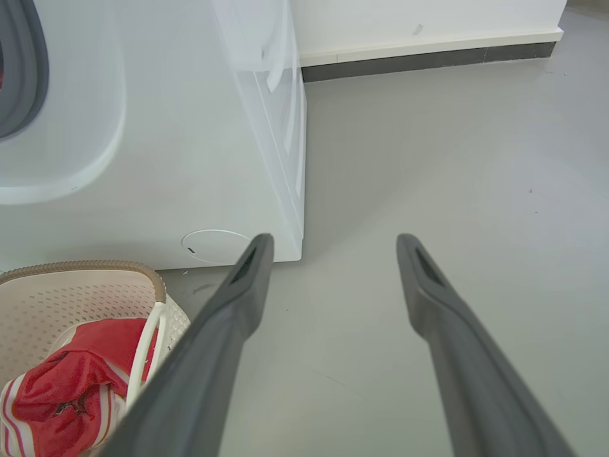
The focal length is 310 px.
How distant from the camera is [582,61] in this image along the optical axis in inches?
29.47

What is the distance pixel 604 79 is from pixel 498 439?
106.1cm

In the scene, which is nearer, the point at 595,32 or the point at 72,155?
the point at 72,155

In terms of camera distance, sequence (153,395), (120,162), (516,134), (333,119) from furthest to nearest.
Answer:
(333,119) > (516,134) > (120,162) > (153,395)

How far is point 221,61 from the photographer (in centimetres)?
24.7

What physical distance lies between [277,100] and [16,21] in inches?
10.36

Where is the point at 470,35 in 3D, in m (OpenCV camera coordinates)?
(0.426, -0.500, 0.751)

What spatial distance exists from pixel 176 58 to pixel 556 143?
2.431ft

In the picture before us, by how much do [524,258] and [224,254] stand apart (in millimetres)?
495

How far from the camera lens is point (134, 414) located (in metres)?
0.058

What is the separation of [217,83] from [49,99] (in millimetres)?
175

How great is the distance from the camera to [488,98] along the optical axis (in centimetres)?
72.6

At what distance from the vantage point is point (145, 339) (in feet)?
1.134

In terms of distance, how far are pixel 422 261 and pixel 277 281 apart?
46.8cm

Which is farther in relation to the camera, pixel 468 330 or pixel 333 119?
pixel 333 119

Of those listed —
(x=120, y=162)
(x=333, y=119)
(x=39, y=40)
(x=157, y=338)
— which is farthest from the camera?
(x=333, y=119)

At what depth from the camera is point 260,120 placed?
32.4 cm

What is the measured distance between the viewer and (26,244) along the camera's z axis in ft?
1.587

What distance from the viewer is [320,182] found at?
663 mm

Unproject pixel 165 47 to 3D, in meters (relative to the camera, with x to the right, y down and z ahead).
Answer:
(-0.105, -0.137, 0.239)

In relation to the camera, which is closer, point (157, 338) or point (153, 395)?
point (153, 395)

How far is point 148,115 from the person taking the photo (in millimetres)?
289

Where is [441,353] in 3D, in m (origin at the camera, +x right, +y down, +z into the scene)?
(0.033, 0.030, 0.072)
